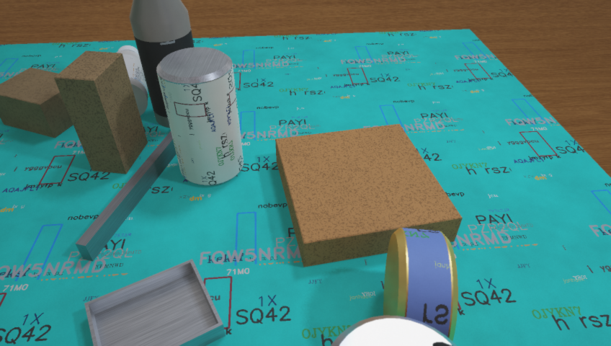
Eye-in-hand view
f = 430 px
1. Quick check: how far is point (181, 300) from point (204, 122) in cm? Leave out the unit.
15.3
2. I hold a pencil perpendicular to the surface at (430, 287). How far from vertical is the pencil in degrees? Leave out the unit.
33
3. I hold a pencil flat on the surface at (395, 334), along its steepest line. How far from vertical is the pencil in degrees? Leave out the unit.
90
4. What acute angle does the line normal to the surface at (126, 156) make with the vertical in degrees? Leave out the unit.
90
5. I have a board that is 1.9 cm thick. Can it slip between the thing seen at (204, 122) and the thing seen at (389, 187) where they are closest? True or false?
True.
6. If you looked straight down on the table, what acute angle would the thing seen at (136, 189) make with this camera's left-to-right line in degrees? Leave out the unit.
76
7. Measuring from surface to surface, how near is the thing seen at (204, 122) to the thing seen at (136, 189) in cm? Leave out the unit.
1.5
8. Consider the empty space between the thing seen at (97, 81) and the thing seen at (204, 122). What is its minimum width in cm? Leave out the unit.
5.2
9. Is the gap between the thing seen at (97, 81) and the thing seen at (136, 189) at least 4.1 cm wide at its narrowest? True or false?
False.
